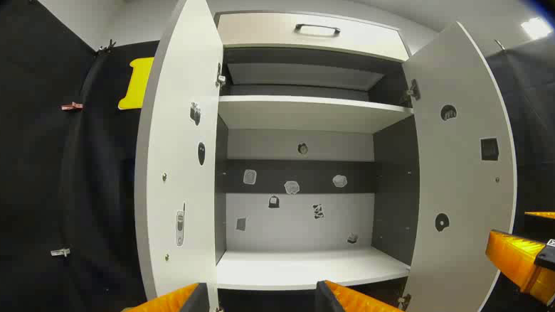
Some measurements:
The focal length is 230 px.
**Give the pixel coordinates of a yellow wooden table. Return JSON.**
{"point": null}

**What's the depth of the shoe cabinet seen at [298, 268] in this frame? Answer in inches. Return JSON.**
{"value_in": 19.8}

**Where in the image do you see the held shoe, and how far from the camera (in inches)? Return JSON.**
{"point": null, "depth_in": null}

